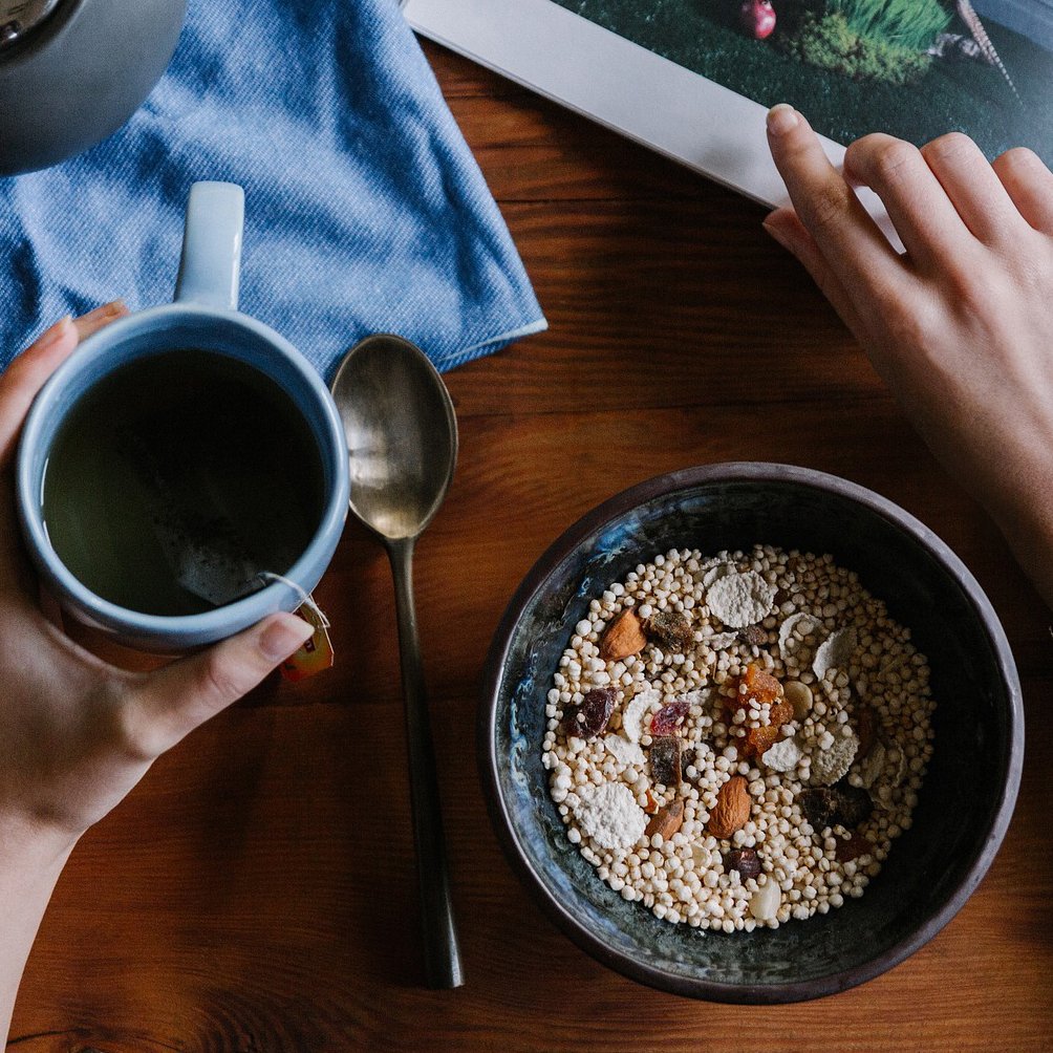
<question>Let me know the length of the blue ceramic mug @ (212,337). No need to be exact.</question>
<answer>about 117 mm</answer>
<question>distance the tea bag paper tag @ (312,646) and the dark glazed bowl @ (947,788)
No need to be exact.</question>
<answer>about 186 mm</answer>
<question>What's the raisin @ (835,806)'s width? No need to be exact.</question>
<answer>about 11 mm</answer>
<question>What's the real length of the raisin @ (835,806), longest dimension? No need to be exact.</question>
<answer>about 21 mm</answer>
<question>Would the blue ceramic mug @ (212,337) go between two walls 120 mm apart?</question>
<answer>yep</answer>
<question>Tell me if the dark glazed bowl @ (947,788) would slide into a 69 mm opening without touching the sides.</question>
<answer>nope</answer>
